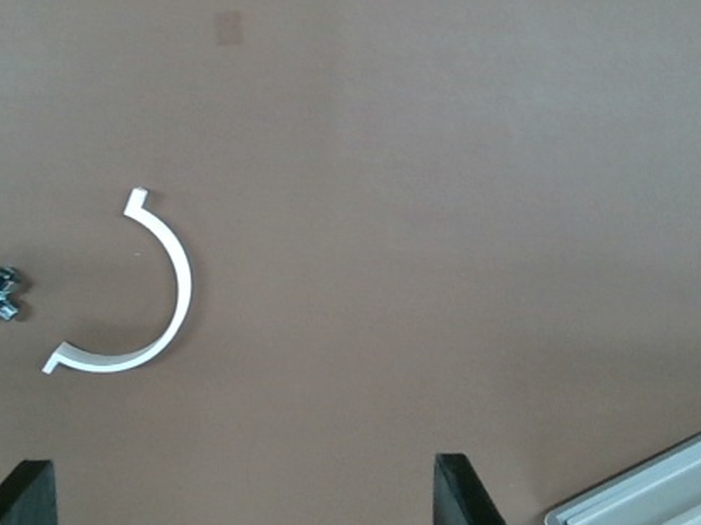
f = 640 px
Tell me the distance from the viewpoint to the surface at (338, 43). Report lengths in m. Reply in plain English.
The range from the camera to the surface at (338, 43) is 0.570 metres.
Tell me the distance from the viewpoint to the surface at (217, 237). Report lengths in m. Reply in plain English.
The range from the camera to the surface at (217, 237) is 0.592 metres.
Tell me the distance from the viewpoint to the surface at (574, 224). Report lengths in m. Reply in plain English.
The range from the camera to the surface at (574, 224) is 0.623 metres.
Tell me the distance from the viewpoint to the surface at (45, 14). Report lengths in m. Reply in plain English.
The range from the camera to the surface at (45, 14) is 0.538 metres.
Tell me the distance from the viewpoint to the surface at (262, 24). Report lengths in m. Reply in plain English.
The range from the camera to the surface at (262, 24) is 0.560 metres.
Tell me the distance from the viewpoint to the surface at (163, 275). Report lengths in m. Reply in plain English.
The range from the camera to the surface at (163, 275) is 0.593 metres.
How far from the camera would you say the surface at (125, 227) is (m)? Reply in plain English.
In this image, the depth of the surface at (125, 227) is roughly 0.581 metres.
